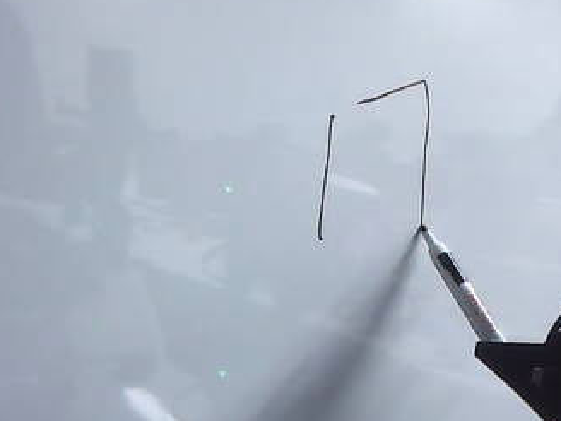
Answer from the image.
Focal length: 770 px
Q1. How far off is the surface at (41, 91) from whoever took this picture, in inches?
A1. 16.4 inches.

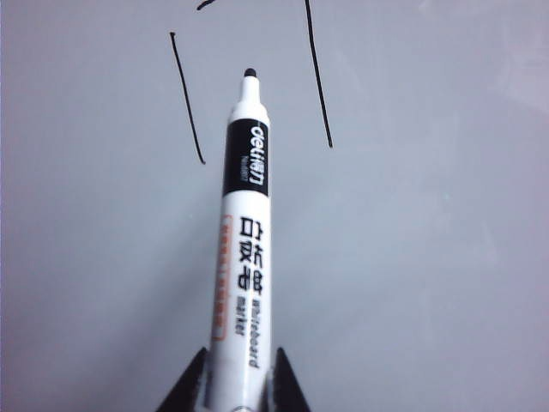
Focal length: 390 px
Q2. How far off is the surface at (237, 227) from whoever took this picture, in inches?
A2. 4.3 inches.

